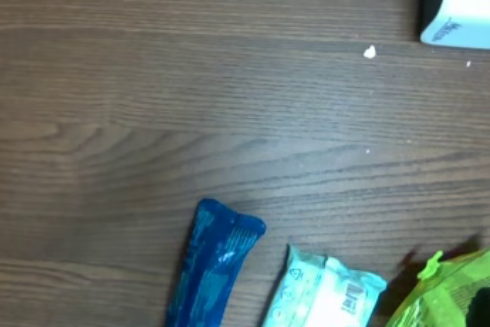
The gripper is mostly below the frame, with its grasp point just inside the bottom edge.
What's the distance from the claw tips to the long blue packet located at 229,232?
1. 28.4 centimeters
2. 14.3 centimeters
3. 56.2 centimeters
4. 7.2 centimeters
1
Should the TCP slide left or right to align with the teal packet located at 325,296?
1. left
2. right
2
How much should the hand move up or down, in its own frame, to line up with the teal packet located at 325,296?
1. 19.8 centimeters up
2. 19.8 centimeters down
2
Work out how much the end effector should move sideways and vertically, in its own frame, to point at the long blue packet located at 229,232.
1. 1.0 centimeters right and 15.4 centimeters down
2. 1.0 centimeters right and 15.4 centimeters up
1
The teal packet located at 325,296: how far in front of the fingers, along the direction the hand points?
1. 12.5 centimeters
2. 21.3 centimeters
2
